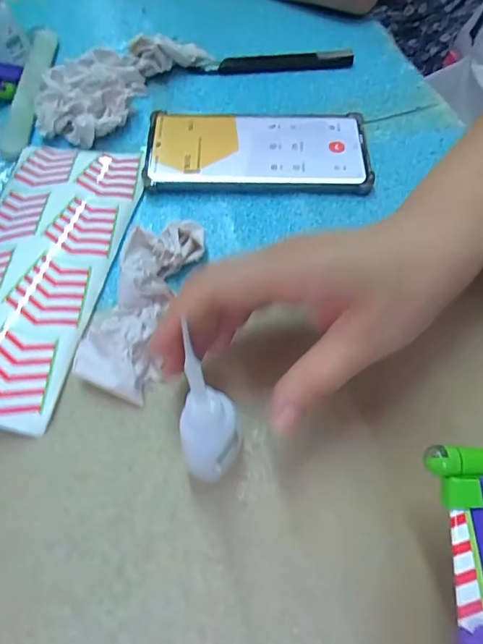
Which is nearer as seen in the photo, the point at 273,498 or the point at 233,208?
the point at 273,498

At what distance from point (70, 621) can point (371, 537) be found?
14.1cm

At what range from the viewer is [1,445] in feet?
0.771

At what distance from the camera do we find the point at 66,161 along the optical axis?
0.334 m

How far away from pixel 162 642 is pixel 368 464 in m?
0.123

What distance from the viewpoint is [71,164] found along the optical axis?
33.3cm

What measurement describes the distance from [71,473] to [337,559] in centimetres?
13.7

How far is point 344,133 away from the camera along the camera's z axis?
34.7 centimetres

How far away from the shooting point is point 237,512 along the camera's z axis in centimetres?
21.9

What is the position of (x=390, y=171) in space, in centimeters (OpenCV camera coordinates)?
(11.4, -11.6, 34.5)

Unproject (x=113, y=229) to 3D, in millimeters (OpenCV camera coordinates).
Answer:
(-87, -63, 305)

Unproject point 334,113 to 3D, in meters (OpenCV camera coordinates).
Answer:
(0.076, -0.169, 0.366)

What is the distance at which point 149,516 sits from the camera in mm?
218

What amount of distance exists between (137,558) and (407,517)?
130 millimetres

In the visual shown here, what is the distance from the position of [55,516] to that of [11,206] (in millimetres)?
204

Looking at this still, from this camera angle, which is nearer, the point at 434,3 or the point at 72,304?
the point at 72,304

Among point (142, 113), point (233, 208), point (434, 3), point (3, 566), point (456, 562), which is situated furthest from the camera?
point (434, 3)

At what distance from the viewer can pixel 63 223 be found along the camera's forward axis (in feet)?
0.974

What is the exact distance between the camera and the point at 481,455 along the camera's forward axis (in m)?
0.176

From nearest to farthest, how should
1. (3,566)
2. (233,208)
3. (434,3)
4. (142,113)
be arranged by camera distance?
(3,566) < (233,208) < (142,113) < (434,3)

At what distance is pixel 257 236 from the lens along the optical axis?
0.313 meters

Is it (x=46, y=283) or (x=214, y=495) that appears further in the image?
(x=46, y=283)

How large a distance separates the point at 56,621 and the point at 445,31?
30.82 inches
